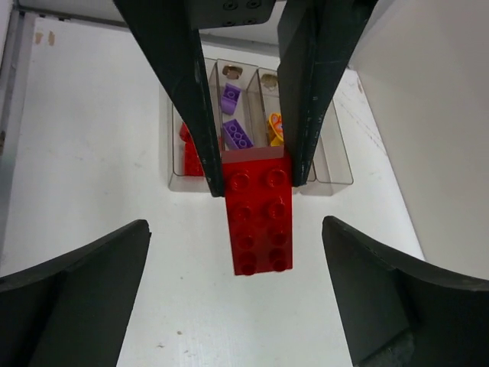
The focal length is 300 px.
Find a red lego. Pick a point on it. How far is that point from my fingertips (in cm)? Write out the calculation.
Where the fingertips would meet: at (235, 224), depth ≈ 14.9 cm
Red lego: at (259, 222), depth ≈ 14.8 cm
Ahead = object depth - fingertip depth = 14.8 - 14.9 = -0.1 cm
Right of the fingertips ≈ 1.2 cm
Down from the fingertips ≈ -0.1 cm
Total distance = √(ahead² + right² + down²) = √((-0.1)² + 1.2² + (-0.1)²) = 1.2 cm
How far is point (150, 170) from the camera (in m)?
0.473
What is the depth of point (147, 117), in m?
0.509
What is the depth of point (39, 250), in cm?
37.9
